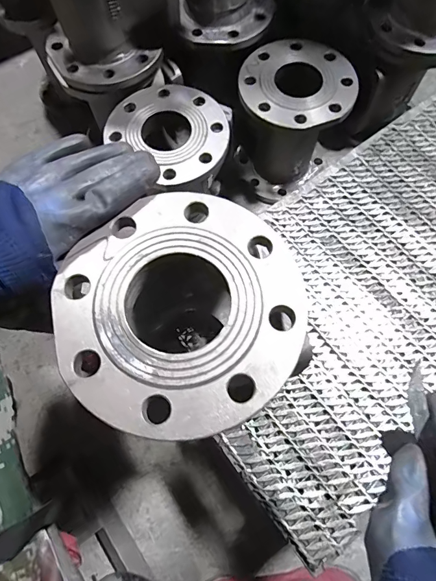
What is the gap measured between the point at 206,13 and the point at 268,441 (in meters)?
0.659

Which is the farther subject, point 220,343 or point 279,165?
point 279,165

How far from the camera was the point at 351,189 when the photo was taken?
57.8 centimetres

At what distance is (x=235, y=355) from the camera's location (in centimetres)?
27.5

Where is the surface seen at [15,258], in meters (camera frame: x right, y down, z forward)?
(-0.153, -0.024, 0.286)

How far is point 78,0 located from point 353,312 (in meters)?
0.574

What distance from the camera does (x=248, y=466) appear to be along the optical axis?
0.452m

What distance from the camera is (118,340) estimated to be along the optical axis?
10.97 inches

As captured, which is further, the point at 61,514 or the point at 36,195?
the point at 61,514

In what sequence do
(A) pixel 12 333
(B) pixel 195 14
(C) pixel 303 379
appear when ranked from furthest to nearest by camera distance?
(A) pixel 12 333 > (B) pixel 195 14 > (C) pixel 303 379

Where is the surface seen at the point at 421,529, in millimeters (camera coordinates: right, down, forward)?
(110, 129, 204)

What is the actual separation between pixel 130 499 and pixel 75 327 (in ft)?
1.526

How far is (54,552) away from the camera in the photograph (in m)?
0.405

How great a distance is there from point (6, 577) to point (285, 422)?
31.6 centimetres

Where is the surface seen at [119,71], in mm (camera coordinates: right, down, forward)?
(-158, -352, 609)

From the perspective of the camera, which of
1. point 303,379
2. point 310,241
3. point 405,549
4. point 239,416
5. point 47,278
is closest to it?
point 405,549

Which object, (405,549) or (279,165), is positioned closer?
(405,549)

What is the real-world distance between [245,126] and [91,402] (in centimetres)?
70.9

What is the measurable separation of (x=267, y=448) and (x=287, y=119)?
0.485m

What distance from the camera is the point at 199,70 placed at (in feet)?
2.459

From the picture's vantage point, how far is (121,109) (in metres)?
0.608

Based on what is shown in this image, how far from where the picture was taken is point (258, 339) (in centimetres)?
27.9

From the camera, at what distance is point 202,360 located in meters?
0.273
